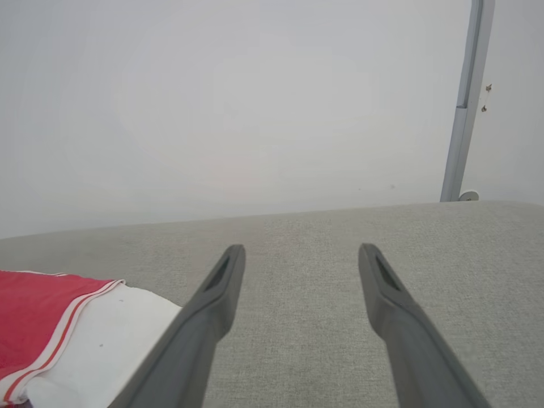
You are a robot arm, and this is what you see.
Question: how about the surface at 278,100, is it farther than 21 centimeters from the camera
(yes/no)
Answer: Yes.

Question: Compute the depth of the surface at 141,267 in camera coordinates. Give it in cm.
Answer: 37.3 centimeters.

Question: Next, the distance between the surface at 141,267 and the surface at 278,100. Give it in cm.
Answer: 34.6 centimeters.

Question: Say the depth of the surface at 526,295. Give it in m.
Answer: 0.242 meters.

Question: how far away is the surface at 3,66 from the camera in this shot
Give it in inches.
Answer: 20.9 inches.

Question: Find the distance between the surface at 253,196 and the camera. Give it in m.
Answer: 0.608 meters.

